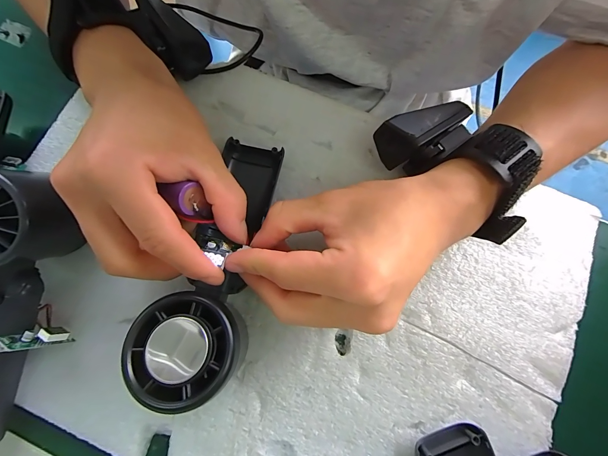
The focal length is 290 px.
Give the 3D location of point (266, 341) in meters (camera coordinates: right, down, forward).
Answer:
(-0.025, 0.076, 0.201)

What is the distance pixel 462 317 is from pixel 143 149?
8.47 inches

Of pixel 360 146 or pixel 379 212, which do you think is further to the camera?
pixel 360 146

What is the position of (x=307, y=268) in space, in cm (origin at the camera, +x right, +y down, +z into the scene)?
(0.2, 1.8, 13.5)

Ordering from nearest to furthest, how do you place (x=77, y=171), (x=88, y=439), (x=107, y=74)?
(x=77, y=171), (x=107, y=74), (x=88, y=439)

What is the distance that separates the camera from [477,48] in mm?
237

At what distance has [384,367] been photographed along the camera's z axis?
197mm

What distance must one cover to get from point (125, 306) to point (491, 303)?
25.0 cm

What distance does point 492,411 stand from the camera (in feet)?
0.628

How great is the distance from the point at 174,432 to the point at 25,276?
133mm

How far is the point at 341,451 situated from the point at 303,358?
5.8 centimetres

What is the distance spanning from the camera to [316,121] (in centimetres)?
22.8

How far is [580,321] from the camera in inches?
8.01

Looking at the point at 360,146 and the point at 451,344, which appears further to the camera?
the point at 360,146

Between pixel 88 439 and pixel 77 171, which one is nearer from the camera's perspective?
pixel 77 171

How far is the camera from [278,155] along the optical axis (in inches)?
8.23

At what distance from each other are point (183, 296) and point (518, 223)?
19.1 centimetres

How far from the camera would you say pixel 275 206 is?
162 millimetres

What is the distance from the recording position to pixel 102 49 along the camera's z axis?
0.170 meters

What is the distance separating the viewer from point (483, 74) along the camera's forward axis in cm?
25.9

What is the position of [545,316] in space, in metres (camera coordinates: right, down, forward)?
(0.162, 0.058, 0.201)

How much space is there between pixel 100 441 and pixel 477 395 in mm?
237

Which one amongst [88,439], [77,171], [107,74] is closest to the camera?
[77,171]
